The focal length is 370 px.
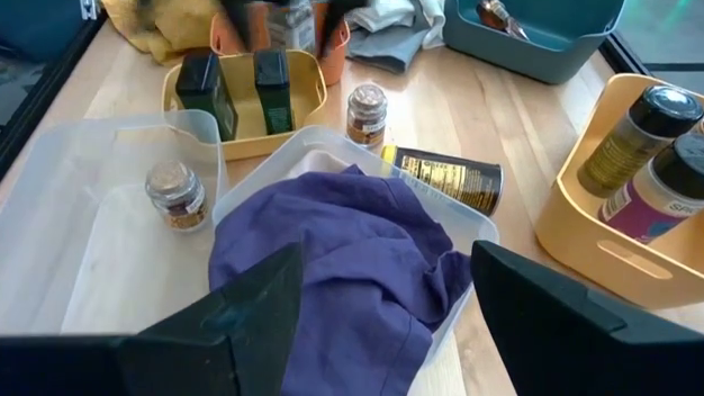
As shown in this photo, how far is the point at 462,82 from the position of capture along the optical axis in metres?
0.467

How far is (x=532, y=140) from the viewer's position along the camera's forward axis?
16.22 inches

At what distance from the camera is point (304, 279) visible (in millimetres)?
217

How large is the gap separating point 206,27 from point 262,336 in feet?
1.518

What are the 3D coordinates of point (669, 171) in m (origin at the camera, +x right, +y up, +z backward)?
(0.225, 0.019, -0.257)

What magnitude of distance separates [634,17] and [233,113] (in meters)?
3.225

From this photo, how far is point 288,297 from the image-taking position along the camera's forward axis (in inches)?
3.45

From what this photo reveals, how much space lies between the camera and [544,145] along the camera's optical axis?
1.338 ft

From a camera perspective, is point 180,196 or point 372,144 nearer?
point 180,196

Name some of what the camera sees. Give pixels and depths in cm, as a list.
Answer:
- purple cloth [332,253]: 23.4 cm
- yellow-lidded jar [443,176]: 32.0 cm

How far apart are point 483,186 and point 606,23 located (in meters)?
0.344

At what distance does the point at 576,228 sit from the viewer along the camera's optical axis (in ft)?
0.917

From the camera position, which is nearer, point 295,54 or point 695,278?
point 695,278

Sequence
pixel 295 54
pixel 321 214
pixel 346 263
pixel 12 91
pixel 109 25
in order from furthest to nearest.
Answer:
pixel 12 91, pixel 109 25, pixel 295 54, pixel 321 214, pixel 346 263

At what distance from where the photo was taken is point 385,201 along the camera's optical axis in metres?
0.274

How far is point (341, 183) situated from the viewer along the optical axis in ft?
0.907

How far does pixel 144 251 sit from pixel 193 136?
0.361 feet

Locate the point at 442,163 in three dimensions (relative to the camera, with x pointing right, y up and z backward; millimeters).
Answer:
(81, 31, -326)
